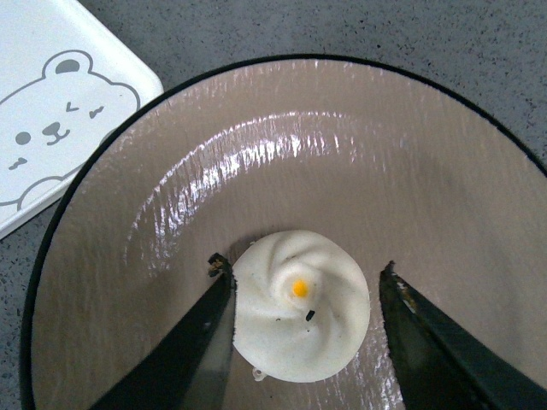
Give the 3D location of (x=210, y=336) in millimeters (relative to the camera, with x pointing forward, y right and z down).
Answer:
(71, -13, 26)

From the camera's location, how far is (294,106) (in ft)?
0.552

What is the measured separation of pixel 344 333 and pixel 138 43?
24.6cm

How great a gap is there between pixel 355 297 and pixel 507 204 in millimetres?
80

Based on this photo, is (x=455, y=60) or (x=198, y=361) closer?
(x=198, y=361)

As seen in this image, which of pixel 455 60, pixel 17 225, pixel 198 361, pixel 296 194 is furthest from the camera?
pixel 455 60

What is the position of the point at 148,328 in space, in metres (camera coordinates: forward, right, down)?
(0.139, -0.051, 0.048)

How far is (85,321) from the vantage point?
12.8 cm

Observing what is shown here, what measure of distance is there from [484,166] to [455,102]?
0.105 feet

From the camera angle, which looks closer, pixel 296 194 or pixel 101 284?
pixel 101 284

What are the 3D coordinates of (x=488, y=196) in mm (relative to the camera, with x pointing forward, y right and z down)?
(148, 94, -6)

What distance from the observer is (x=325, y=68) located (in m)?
0.164

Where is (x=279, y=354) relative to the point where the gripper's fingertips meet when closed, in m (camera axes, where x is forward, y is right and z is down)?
(0.021, -0.007, 0.031)

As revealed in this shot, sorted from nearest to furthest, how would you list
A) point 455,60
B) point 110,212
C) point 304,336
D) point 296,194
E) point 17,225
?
point 304,336 < point 110,212 < point 296,194 < point 17,225 < point 455,60

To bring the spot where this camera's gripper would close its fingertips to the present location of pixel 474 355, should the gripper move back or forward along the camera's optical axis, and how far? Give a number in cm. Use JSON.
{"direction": "back", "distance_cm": 3.6}

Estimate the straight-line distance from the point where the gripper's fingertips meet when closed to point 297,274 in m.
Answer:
0.027

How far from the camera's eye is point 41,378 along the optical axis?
0.375 ft

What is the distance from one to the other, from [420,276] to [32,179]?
22.2cm

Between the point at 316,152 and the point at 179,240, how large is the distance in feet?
0.260

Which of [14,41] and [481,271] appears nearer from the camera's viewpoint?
[481,271]

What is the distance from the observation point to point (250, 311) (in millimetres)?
127

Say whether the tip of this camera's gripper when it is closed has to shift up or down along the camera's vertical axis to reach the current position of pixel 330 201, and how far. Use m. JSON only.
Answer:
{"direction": "up", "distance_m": 0.026}

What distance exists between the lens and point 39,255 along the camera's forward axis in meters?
0.130

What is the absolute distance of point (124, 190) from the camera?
14.8cm

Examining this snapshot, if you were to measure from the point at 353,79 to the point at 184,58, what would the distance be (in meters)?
0.137

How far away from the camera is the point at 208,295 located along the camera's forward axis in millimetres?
84

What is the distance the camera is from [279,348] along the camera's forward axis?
0.123 metres
